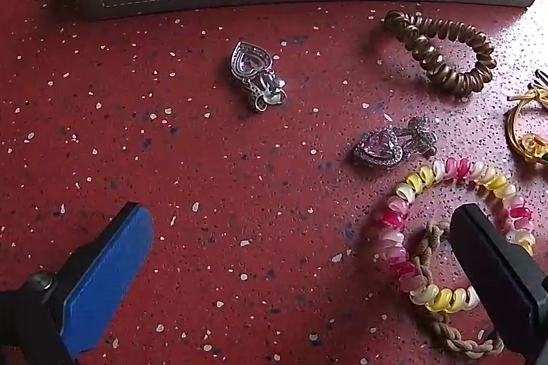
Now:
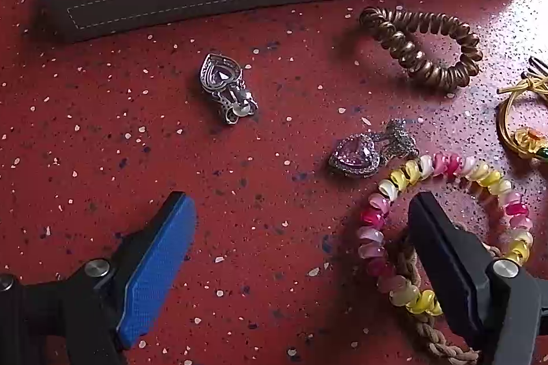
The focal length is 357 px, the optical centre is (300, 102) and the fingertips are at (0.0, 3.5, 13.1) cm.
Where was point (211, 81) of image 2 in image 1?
[241, 68]
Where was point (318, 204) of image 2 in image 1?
[342, 193]
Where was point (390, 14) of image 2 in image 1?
[412, 19]
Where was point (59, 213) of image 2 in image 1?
[76, 191]
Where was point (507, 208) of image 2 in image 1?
[512, 210]
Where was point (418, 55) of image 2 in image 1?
[439, 59]
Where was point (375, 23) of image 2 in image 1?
[400, 25]
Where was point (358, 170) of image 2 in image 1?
[382, 161]
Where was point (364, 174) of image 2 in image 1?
[387, 166]
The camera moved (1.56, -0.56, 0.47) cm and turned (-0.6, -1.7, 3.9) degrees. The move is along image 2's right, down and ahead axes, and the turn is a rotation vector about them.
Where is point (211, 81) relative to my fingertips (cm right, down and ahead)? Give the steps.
In image 1: (241, 68)
Lens distortion: small
Without the rotation = (241, 68) rotated by (0.6, 1.7, -3.9) degrees = (249, 68)
Parallax in x = 249 − 211 = 38 px
Pixels from centre = 249 − 300 = -51 px
Depth = (focal length × move right − pixels from centre × move ahead) / parallax = (357 × 1.56 − (-51) × 0.47) / 38 = (556.92 − (-23.97)) / 38 = 580.89 / 38 = 15.3 cm
Right of the camera = (x − centre x) × depth / focal length = (211 − 300) × 15.3 / 357 = -3.8 cm
Down from the camera = (y − centre y) × depth / focal length = (81 − 102) × 15.3 / 357 = -0.9 cm
Offset = (right, down, depth) − fingertips = (-3.8, -0.9, 15.3) − (0.0, 3.5, 13.1) = (-3.8, -4.4, 2.2) cm
If I closed now, would that point be between the fingertips? no
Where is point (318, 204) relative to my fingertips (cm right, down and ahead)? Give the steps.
In image 1: (342, 193)
Lens distortion: small
Without the rotation = (342, 193) rotated by (0.6, 1.7, -3.9) degrees = (359, 186)
Parallax in x = 359 − 318 = 41 px
Pixels from centre = 359 − 300 = 59 px
Depth = (focal length × move right − pixels from centre × move ahead) / parallax = (357 × 1.56 − 59 × 0.47) / 41 = (556.92 − 27.73) / 41 = 529.19 / 41 = 12.9 cm
Right of the camera = (x − centre x) × depth / focal length = (318 − 300) × 12.9 / 357 = 0.7 cm
Down from the camera = (y − centre y) × depth / focal length = (204 − 102) × 12.9 / 357 = 3.7 cm
Offset = (right, down, depth) − fingertips = (0.7, 3.7, 12.9) − (0.0, 3.5, 13.1) = (0.7, 0.2, -0.2) cm
If I closed now, would that point be between the fingertips? yes
